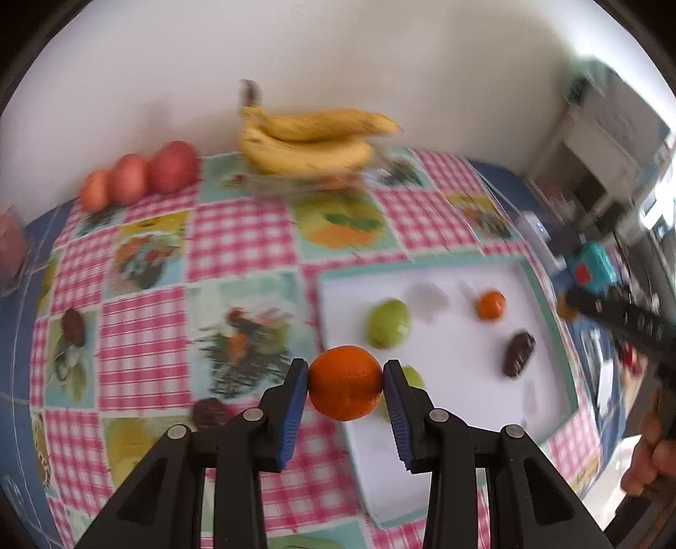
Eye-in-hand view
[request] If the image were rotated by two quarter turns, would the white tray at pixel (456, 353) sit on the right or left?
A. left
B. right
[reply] A
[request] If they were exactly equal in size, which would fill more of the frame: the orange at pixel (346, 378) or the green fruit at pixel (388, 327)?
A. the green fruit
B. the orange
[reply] B
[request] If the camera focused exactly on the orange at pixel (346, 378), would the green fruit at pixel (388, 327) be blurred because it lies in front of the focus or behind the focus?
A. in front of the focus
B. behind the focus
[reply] B
